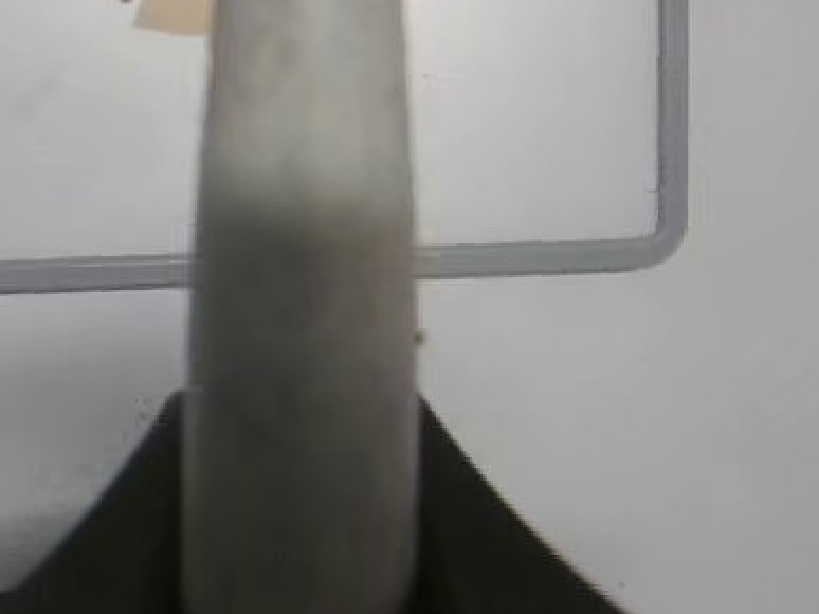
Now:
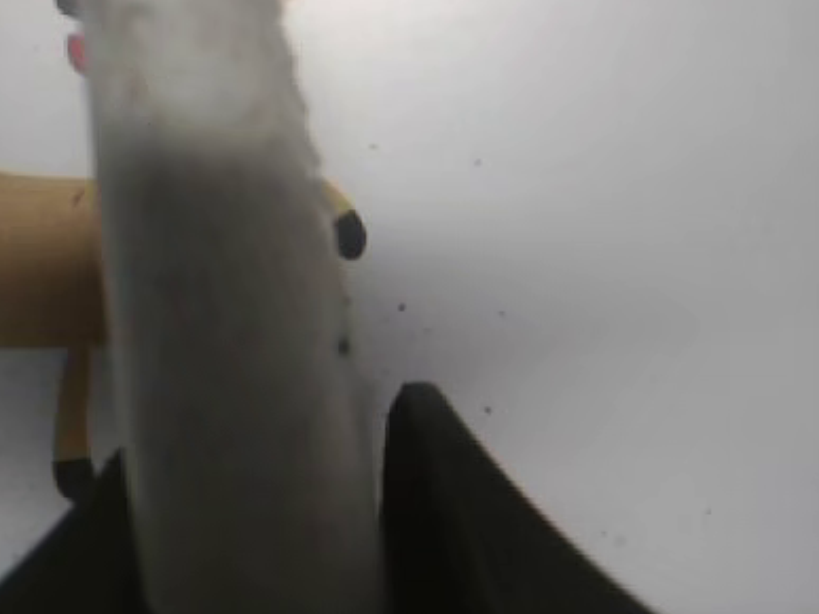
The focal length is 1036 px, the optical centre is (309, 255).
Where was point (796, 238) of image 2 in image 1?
[617, 4]
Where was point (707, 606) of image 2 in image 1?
[564, 208]
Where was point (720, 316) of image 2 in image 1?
[576, 45]
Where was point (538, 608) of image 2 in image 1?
on the gripper
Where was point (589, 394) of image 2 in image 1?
[505, 85]
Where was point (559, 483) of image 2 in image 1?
[488, 134]
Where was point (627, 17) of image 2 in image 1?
out of view
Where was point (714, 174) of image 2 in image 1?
out of view
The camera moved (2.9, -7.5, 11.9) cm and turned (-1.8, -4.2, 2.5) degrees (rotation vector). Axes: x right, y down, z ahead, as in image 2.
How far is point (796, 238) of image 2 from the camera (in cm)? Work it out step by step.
Same point in image 1: (617, 4)
Lens distortion: small
Corrected for the turn = (617, 4) rotated by (1.8, 4.2, -2.5) degrees = (692, -53)
Shift in y = -53 - 238 = -291 px
Pixels from centre = -53 - 255 = -308 px
Depth = (focal length × move down - pixels from centre × move ahead) / shift = (1036 × (-7.5) - (-308) × 11.9) / (-291) = (-7770 - (-3665.2)) / (-291) = -4104.8 / (-291) = 14.1 cm
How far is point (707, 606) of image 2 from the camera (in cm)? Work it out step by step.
Same point in image 1: (564, 208)
Lens distortion: small
Corrected for the turn = (564, 208) rotated by (1.8, 4.2, -2.5) degrees = (644, 161)
Shift in y = 161 - 606 = -445 px
Pixels from centre = 161 - 255 = -94 px
Depth = (focal length × move down - pixels from centre × move ahead) / shift = (1036 × (-7.5) - (-94) × 11.9) / (-445) = (-7770 - (-1118.6)) / (-445) = -6651.4 / (-445) = 14.9 cm
